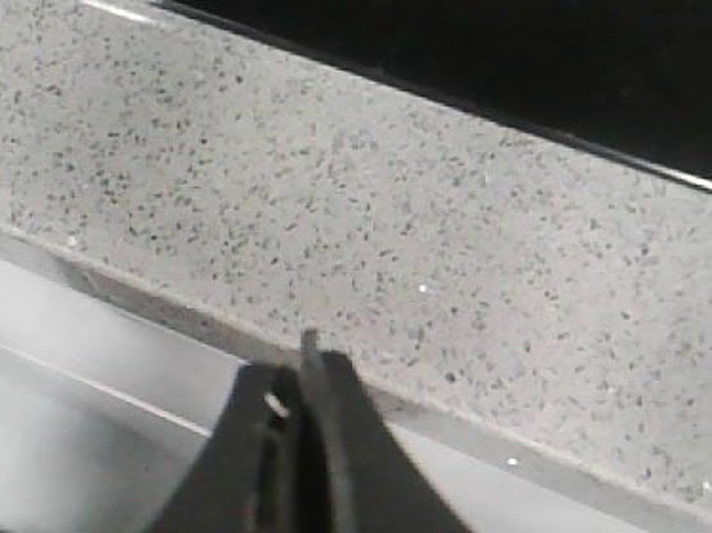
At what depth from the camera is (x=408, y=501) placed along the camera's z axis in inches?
3.29

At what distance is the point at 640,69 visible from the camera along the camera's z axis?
279 millimetres

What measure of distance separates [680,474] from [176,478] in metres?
0.148

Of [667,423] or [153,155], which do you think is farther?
[153,155]

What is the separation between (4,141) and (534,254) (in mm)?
158

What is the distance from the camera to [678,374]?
25.3cm

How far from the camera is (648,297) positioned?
260 millimetres

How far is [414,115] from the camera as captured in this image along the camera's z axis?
0.278 m

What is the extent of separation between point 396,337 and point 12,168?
123 millimetres

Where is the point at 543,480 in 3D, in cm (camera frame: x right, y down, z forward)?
(4.9, 5.6, 26.2)

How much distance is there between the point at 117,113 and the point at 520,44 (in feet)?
0.405

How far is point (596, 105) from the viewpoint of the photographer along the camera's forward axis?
275 millimetres

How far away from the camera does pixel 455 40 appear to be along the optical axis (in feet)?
0.927

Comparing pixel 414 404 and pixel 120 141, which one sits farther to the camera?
pixel 120 141

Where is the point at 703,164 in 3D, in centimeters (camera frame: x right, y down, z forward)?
(9.6, -2.9, 26.9)

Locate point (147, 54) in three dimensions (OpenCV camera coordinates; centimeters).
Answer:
(-6.5, -6.6, 28.3)

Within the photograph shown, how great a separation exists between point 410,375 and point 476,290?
30mm

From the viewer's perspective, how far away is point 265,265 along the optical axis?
26.1 cm

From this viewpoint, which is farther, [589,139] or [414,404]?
[589,139]

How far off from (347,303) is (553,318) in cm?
5.5

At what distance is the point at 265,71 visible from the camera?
28.3cm
